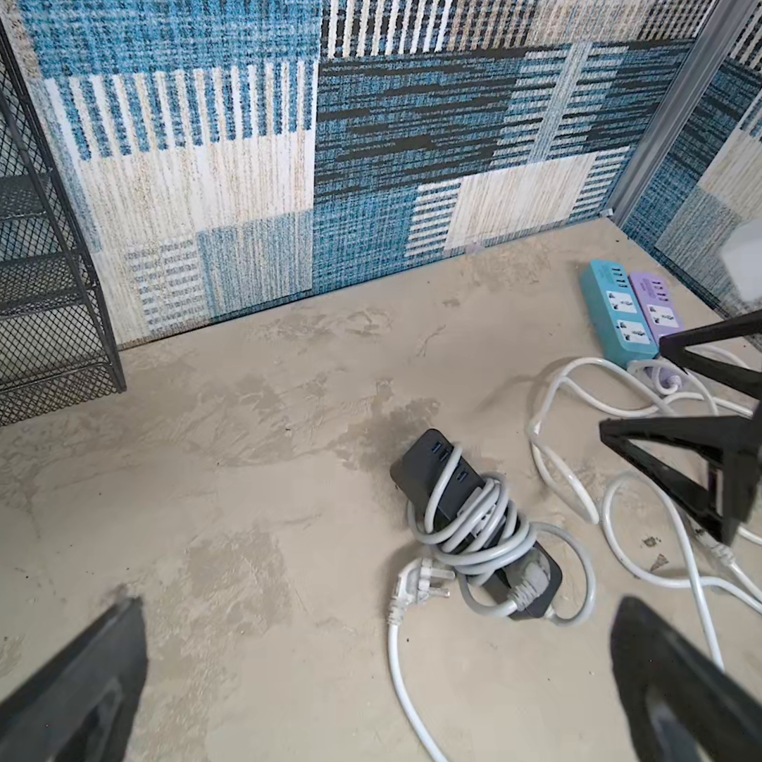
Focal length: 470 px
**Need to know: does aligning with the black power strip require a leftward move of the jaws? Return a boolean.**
false

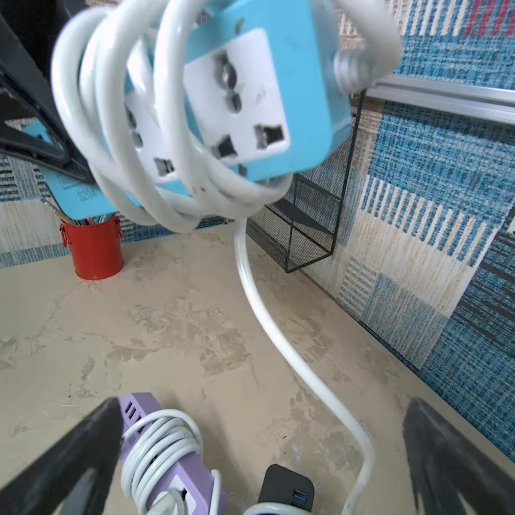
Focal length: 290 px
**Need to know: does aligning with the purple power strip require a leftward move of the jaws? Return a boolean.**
true

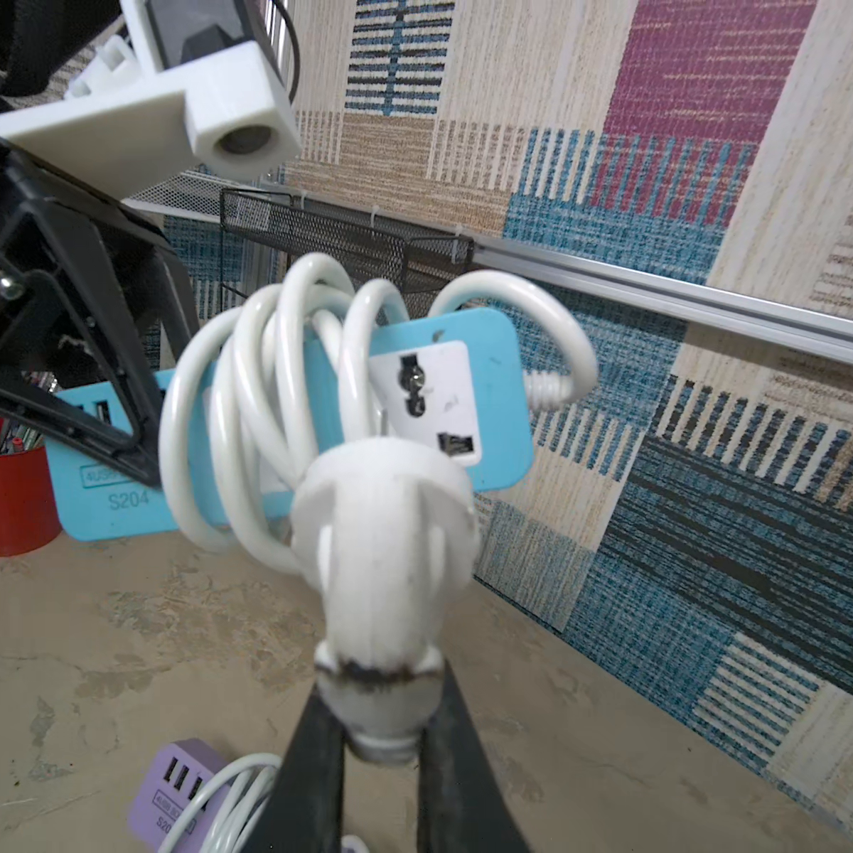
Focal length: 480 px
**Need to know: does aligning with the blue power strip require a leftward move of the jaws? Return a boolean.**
false

